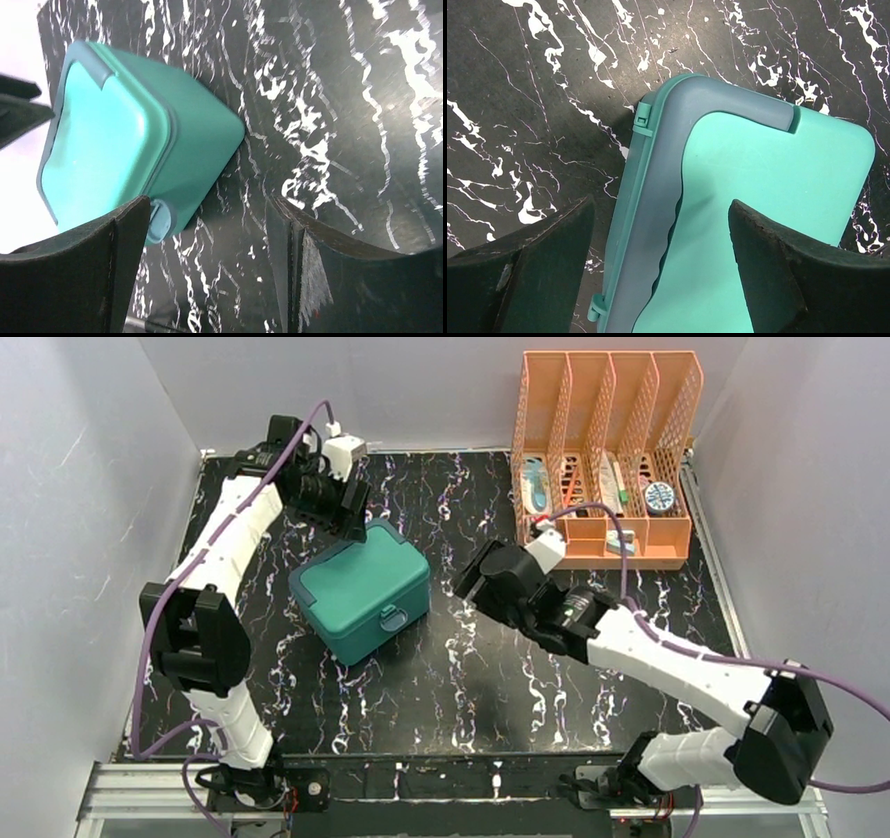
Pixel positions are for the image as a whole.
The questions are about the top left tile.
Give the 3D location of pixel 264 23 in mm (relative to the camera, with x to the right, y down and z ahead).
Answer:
(48, -165, 306)

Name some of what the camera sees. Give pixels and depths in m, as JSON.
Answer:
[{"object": "kit", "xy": [132, 139], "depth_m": 0.219}]

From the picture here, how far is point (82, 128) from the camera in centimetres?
26.4

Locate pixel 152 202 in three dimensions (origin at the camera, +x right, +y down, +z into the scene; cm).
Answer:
(-6.9, 3.3, 27.0)

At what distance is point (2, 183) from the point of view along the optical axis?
58.6cm

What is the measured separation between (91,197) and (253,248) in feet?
0.64

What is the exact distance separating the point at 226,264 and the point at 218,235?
4.0 cm

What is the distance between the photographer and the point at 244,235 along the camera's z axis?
347 millimetres

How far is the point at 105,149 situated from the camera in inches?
9.52

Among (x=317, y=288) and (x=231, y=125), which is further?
(x=231, y=125)

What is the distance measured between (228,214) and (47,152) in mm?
233

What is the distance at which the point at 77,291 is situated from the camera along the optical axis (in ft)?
0.23

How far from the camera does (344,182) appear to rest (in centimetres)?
26.9

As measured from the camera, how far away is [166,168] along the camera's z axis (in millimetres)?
256

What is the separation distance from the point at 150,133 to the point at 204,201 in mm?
186

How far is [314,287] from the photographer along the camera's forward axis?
77mm

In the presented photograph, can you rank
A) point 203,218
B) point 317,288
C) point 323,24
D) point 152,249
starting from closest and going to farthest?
1. point 317,288
2. point 323,24
3. point 203,218
4. point 152,249

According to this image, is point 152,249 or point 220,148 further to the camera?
point 152,249
